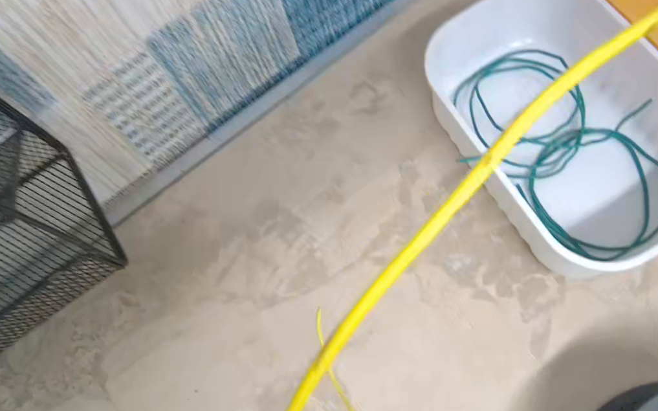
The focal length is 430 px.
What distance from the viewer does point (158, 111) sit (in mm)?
455

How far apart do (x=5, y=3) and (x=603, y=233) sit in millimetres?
482

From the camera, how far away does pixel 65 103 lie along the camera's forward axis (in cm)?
40.2

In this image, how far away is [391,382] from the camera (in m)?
0.345

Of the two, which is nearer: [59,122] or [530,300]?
[530,300]

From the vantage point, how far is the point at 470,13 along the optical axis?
1.285 ft

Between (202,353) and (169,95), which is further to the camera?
(169,95)

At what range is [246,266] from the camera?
41.3 cm

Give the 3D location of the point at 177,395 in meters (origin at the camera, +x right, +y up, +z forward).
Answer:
(-0.131, -0.155, 0.378)

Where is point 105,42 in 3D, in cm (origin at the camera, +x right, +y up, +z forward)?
(-18.2, 12.3, 38.8)

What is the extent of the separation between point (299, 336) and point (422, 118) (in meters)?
0.230

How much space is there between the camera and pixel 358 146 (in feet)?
1.439

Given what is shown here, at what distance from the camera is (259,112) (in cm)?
49.0

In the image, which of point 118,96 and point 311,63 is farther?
point 311,63

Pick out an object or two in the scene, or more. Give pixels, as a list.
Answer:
- dark green cable [563,143]

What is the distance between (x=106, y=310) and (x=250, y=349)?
150 millimetres

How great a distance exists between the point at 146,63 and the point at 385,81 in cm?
22.6

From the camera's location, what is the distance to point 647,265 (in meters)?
0.340
